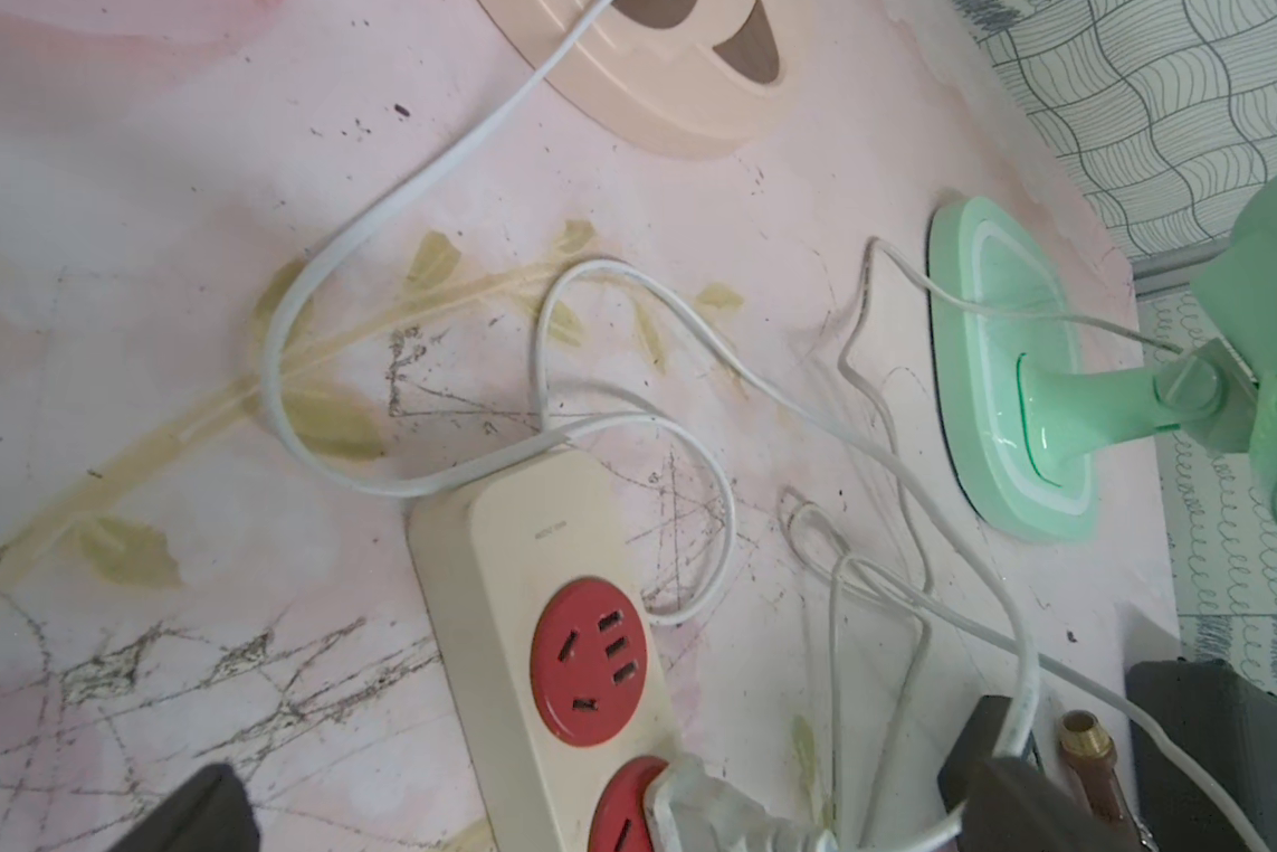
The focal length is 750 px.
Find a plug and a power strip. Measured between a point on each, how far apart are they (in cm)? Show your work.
Plug: pixel (727, 844), depth: about 17.2 cm
Power strip: pixel (518, 546), depth: about 18.1 cm
Offset across the image: about 7.9 cm
Depth offset = 18.1 - 17.2 = 0.9 cm
Distance = sqrt(offset across the image^2 + depth offset^2) = sqrt(7.9^2 + 0.9^2) = 8.0 cm
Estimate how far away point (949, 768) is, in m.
0.344
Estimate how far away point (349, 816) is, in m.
0.171
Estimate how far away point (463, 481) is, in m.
0.189
